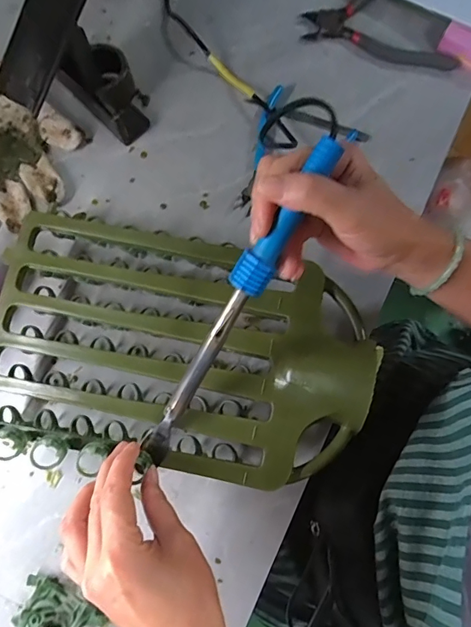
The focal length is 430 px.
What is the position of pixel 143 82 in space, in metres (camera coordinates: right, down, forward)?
(-0.101, -0.256, 0.530)

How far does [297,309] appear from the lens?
1.243 feet

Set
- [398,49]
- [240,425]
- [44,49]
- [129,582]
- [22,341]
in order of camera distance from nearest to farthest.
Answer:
[129,582], [240,425], [22,341], [44,49], [398,49]

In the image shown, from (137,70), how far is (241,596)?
0.557 m

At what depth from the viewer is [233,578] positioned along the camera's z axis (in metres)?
0.370

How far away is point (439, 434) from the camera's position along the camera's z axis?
1.183ft

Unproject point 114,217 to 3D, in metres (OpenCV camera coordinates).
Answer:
(-0.126, -0.098, 0.486)

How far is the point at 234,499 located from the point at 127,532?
0.487 feet

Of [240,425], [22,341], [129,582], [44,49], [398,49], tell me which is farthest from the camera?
[398,49]

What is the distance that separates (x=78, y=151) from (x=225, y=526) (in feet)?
1.385

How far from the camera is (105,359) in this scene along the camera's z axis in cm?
38.0

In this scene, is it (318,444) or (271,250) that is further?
(318,444)

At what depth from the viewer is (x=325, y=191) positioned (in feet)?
0.882

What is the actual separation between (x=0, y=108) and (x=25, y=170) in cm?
8.5

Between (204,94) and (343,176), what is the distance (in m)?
0.306

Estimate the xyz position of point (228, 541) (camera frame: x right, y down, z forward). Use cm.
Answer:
(-0.5, 21.2, 38.2)

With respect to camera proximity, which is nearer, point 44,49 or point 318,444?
point 318,444

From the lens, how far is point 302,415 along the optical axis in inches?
13.70

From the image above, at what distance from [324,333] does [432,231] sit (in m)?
0.115

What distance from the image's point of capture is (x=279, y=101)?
1.706 feet

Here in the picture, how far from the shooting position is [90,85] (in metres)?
0.481

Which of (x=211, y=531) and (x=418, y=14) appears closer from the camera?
(x=211, y=531)

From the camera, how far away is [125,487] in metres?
0.288
